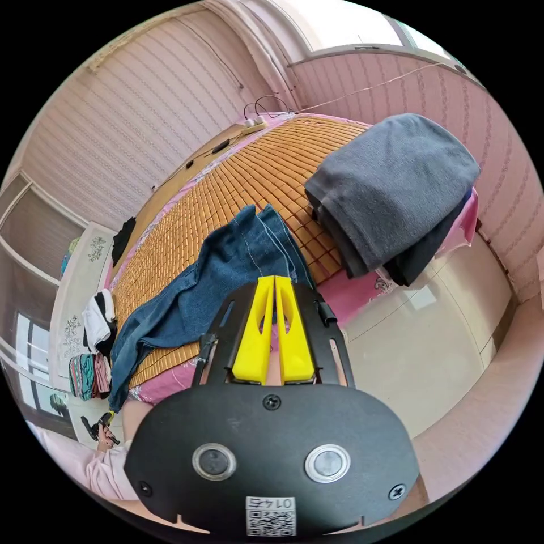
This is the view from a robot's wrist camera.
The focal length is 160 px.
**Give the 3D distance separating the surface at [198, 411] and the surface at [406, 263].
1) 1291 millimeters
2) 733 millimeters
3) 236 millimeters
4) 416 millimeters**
3

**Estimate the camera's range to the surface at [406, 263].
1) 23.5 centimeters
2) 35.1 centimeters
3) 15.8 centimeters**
3

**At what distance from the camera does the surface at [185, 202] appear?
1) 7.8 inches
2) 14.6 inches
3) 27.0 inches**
3

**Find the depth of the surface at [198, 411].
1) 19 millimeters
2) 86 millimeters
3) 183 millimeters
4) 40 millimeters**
4

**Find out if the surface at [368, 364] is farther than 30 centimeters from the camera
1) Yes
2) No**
1

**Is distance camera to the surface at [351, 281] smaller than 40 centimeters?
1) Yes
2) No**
1

